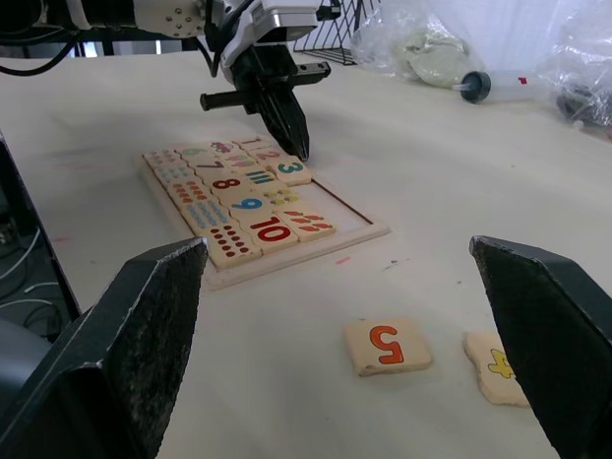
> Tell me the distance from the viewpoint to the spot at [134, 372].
0.062 m.
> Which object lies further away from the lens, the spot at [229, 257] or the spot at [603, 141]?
The spot at [603, 141].
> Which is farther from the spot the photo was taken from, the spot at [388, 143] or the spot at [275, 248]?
The spot at [388, 143].
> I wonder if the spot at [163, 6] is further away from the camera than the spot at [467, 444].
Yep.
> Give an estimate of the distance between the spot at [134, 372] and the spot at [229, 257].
0.159 m.
